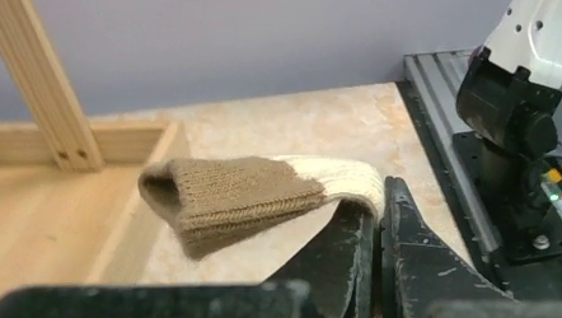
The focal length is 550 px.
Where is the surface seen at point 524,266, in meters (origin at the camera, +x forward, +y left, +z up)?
(0.475, -0.220, -0.098)

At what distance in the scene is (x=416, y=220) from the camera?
109 mm

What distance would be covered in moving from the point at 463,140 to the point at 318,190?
1.754 ft

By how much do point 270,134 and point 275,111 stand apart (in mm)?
50

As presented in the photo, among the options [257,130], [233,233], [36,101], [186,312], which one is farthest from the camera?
[257,130]

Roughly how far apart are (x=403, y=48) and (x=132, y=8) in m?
0.381

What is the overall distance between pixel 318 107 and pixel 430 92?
0.506ft

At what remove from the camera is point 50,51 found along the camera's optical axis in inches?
22.94

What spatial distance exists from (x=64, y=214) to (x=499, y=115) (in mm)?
447

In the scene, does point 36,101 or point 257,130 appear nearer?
point 36,101

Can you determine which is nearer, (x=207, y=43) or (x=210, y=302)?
(x=210, y=302)

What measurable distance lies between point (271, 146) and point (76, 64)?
32.2cm

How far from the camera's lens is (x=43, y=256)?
0.569 m

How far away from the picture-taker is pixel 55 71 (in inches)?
23.32

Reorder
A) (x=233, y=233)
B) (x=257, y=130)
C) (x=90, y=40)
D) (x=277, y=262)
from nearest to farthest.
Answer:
(x=233, y=233) < (x=277, y=262) < (x=257, y=130) < (x=90, y=40)

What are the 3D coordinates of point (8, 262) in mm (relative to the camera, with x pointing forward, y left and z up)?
(570, 249, -95)

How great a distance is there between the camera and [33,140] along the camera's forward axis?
2.203 feet

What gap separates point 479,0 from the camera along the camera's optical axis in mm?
758

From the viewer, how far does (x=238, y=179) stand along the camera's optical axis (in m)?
0.134

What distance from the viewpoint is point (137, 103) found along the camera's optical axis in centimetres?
84.7

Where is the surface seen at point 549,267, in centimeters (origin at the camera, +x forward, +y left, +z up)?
(46.8, -24.1, -9.9)

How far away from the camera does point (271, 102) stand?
75.4cm

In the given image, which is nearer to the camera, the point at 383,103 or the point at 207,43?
the point at 383,103
